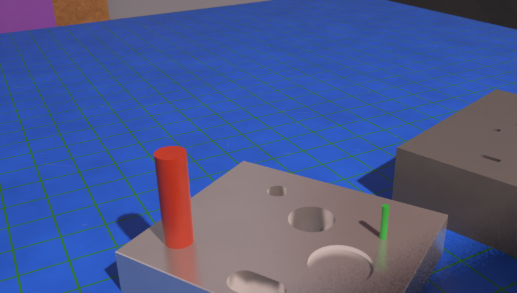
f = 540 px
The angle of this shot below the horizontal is 25 deg.
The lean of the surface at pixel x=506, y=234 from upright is 0 deg.
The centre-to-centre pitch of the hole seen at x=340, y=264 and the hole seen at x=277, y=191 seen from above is 3.5 inches.
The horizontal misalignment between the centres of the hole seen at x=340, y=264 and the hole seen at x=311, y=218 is 1.9 inches.
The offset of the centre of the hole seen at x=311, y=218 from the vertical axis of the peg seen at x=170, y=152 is 3.3 inches.
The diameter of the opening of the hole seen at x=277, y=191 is 0.6 inches.
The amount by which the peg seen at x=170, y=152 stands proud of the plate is 2.3 inches.
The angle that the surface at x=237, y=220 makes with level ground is 0 deg.
